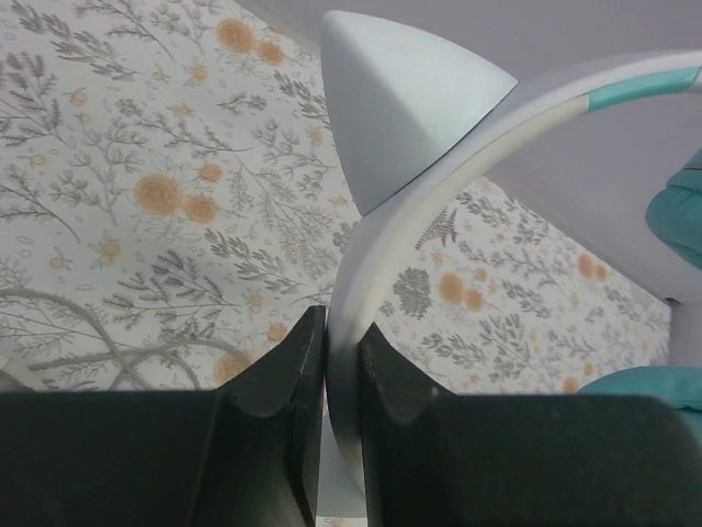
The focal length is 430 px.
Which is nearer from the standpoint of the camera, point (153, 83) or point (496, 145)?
point (496, 145)

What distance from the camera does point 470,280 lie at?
570 millimetres

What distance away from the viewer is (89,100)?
0.388 meters

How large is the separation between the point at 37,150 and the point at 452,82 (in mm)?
392

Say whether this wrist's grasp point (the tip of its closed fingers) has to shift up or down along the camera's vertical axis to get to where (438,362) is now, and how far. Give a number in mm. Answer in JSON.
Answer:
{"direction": "down", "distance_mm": 98}

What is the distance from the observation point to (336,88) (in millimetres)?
114

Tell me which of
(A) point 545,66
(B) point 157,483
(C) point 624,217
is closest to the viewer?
(B) point 157,483

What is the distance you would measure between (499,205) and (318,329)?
56.2 cm

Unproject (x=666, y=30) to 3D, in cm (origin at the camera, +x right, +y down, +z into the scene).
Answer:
(30.4, -22.2, 40.0)

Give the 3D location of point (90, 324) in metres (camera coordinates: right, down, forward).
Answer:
(-0.213, 0.048, 0.361)

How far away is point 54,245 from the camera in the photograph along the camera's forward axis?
1.172ft

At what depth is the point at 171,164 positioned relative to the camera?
41.3cm

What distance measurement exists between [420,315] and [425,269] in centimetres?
5.8

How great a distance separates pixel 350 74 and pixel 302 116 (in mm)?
404

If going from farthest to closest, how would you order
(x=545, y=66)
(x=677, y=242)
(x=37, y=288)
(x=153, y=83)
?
(x=545, y=66) → (x=153, y=83) → (x=37, y=288) → (x=677, y=242)

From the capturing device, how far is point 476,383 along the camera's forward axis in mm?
547

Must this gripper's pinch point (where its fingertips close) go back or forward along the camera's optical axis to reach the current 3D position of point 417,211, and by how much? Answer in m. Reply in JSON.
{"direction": "back", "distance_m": 0.047}

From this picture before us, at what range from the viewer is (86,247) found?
1.209 ft

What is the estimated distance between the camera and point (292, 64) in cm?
49.5

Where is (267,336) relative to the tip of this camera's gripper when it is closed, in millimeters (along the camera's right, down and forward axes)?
(-74, 51, 281)

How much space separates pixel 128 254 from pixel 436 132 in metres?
0.356

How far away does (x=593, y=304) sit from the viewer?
688mm

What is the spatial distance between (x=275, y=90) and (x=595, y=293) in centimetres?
58.2

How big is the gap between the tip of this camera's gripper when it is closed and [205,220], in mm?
308

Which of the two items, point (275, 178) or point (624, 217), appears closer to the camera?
point (275, 178)

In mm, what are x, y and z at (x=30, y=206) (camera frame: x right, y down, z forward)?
(-260, -50, 354)
